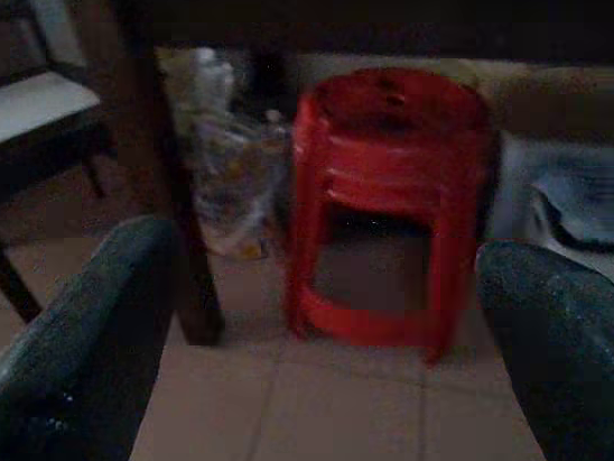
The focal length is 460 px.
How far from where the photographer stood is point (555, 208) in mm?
854

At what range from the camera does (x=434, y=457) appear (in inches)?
31.10

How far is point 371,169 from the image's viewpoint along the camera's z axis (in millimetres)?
655

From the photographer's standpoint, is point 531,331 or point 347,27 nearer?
point 531,331

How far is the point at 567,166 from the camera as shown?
0.922m

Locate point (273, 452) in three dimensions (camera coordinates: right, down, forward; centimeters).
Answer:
(-5.8, 38.7, 80.4)

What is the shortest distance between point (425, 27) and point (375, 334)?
0.570m

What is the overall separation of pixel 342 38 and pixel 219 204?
27.01 inches

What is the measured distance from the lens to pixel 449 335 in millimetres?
860

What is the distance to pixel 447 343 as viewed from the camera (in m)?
0.874

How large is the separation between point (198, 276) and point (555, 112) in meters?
0.766

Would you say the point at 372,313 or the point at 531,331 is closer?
the point at 531,331

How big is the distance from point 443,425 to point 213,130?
2.364 feet

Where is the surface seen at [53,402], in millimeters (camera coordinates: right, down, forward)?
(-31, 21, 56)

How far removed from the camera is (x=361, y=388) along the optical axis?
879 mm

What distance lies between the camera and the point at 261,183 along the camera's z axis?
98.3cm

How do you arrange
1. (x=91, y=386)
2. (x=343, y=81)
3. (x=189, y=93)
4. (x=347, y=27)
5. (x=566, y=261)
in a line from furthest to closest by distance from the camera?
(x=189, y=93) → (x=343, y=81) → (x=347, y=27) → (x=566, y=261) → (x=91, y=386)

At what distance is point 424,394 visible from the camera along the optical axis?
869 millimetres

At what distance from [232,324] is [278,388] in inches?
7.10

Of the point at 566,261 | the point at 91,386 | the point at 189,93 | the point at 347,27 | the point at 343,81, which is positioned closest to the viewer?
the point at 91,386

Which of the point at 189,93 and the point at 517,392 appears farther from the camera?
the point at 189,93

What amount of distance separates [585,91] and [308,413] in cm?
80.6

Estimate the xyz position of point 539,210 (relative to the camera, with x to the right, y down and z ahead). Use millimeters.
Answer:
(452, -39, 895)
